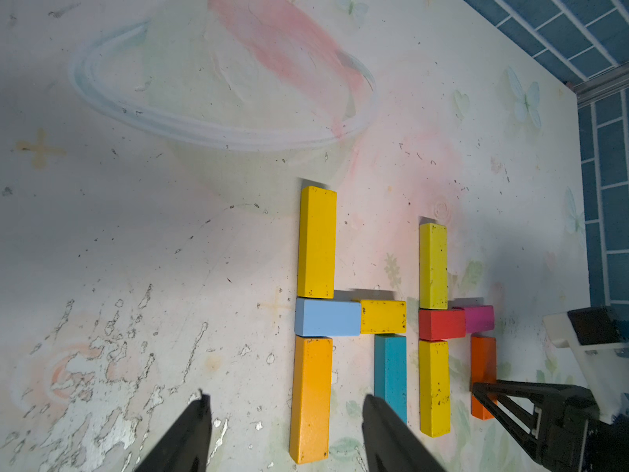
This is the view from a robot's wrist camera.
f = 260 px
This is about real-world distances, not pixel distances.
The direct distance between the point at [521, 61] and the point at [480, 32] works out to 116 millimeters.
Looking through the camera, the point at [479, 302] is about 366 millimeters away.
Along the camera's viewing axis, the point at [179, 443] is 64 millimeters out.
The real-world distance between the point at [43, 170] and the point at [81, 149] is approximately 25 millimeters.
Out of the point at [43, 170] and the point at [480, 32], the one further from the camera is the point at [480, 32].
